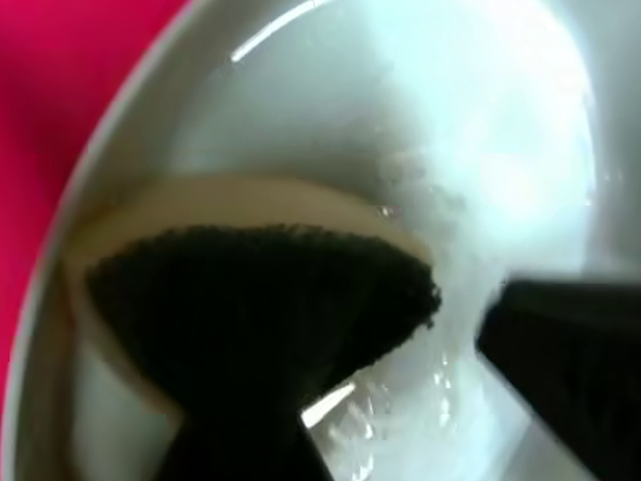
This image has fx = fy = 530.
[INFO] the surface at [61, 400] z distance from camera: 3 inches
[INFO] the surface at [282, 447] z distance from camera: 3 inches
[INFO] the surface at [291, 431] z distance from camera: 3 inches
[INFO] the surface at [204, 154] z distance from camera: 4 inches
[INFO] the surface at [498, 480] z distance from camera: 6 inches
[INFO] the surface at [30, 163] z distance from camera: 3 inches
